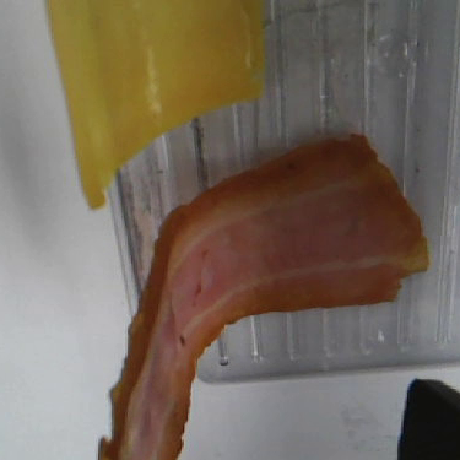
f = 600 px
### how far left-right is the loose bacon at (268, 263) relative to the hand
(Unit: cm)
2.5 cm to the right.

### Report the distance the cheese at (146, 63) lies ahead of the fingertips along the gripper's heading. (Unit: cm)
Roughly 2.3 cm.

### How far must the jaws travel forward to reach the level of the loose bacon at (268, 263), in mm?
Roughly 55 mm.

